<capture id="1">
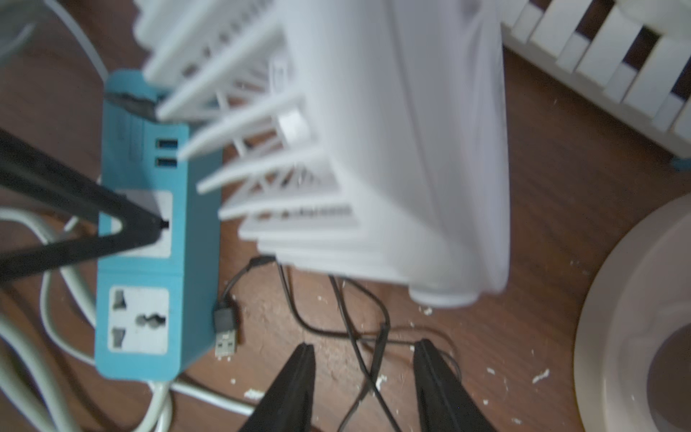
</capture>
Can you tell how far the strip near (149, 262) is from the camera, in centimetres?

about 13.3 cm

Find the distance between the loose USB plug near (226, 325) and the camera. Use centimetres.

about 15.9 cm

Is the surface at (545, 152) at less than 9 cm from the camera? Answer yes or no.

no

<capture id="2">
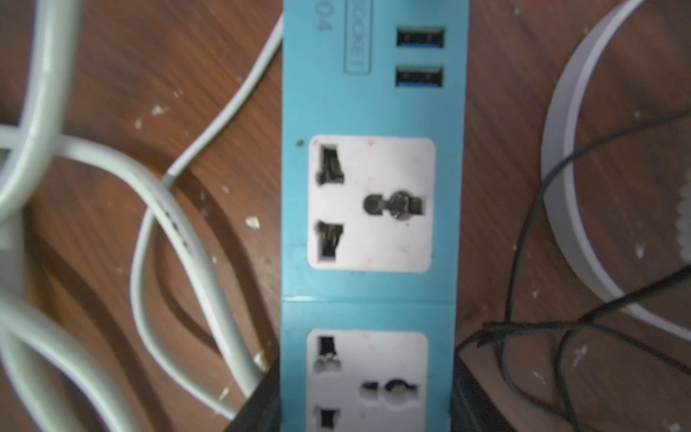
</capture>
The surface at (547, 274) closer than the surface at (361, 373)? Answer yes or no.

no

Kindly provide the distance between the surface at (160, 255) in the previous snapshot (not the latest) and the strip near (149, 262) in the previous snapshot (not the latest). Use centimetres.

about 0.7 cm

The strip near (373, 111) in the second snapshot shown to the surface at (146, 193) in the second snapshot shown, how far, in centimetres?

about 7.7 cm

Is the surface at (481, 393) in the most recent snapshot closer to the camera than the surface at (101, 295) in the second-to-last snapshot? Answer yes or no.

yes

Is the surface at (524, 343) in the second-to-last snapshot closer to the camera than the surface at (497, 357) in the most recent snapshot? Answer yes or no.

no

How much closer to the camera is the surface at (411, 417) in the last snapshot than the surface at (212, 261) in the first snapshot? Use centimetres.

9.5 cm

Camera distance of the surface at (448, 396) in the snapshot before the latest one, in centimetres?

about 6.5 cm

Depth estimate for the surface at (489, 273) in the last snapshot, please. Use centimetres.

about 10.0 cm

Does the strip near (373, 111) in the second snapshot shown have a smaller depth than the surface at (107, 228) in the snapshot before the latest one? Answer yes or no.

yes

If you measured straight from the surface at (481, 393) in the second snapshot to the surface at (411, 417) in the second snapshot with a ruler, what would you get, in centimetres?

about 1.9 cm

